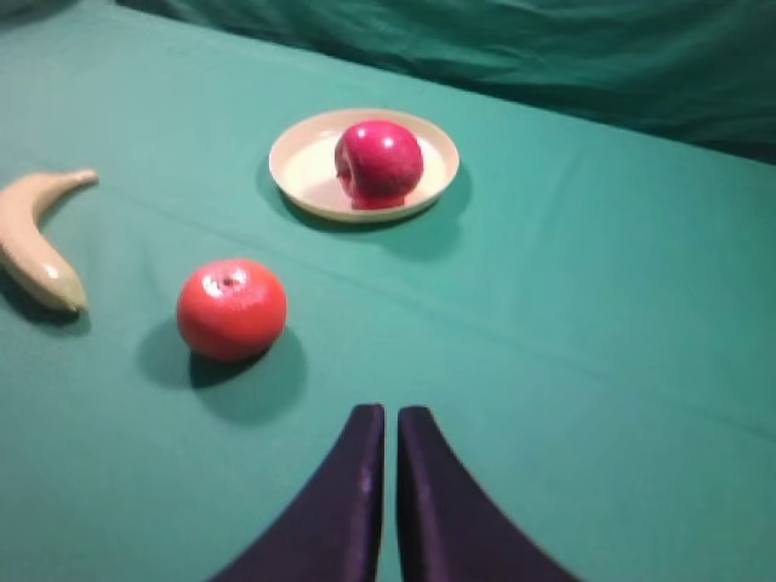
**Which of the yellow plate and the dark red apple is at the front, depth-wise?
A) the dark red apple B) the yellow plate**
A

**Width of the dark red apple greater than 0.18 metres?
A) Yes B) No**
B

